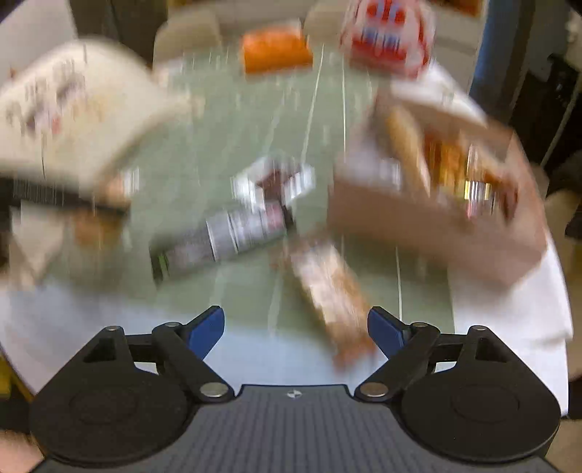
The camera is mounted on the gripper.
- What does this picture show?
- It shows a gripper's black fingertips over a pale table with scattered packets and an open cardboard box with items inside.
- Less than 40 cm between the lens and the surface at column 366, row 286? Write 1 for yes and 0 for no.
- 1
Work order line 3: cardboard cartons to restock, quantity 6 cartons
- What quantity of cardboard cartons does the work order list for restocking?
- The work order lists 6 cartons.
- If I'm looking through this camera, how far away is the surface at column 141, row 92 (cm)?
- Approx. 34.3 cm
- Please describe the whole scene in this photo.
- A blurry view looks down on a pale table with several small packets on it and an open cardboard box holding more items. Two black gripper fingertips show at the bottom edge, and another dark gripper-like tool reaches in from the left. A red and white item and an orange item sit toward the far side of the table.
